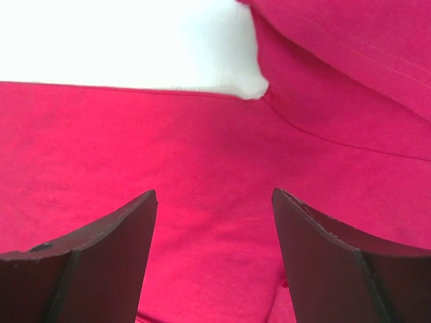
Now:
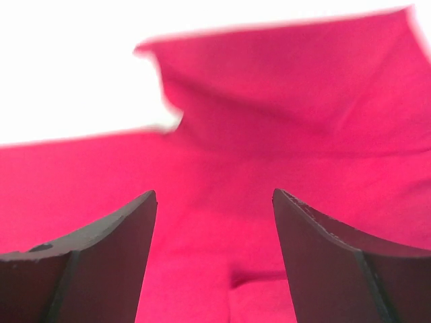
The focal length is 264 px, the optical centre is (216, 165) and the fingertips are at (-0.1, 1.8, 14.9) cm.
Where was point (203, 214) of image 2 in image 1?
[265, 202]
